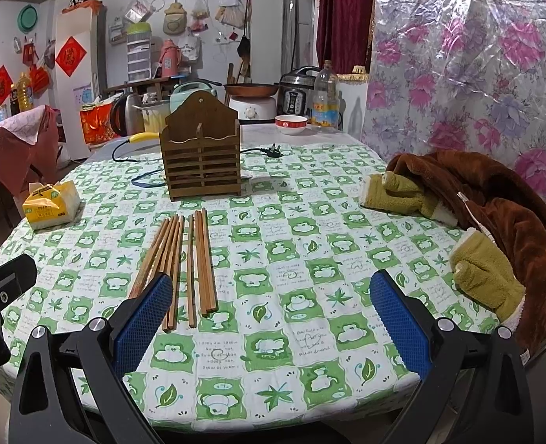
Please compare the point at x=373, y=139 and the point at x=192, y=170 and say which is nearer to the camera.
Options: the point at x=373, y=139 | the point at x=192, y=170
the point at x=192, y=170
What's the range from the camera to the point at x=248, y=147?
Options: 16.2 cm | 33.5 cm | 69.2 cm
69.2 cm
Depth to the point at x=143, y=17, please.
Options: 258.8 cm | 151.6 cm
151.6 cm
What's the length of the vector from the point at x=192, y=170 to the point at x=248, y=147?
Options: 31.0 cm | 45.4 cm
31.0 cm
What's the depth of the point at x=318, y=318 in this frame?
Options: 24.5 cm | 44.2 cm | 13.6 cm
24.5 cm
Taking the point at x=262, y=390 as the closer one, how much farther is the point at x=344, y=92?
Options: 225.3 cm | 135.2 cm | 81.2 cm
81.2 cm
